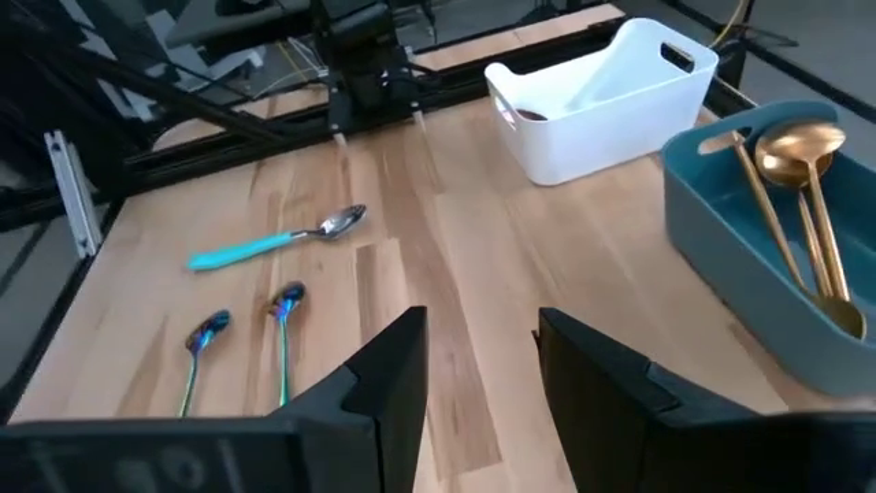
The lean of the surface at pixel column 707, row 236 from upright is 9°.
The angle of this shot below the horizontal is 46°.
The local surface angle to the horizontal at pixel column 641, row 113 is 87°.
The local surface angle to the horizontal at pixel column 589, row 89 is 73°.
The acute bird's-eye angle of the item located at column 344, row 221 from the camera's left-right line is 13°.
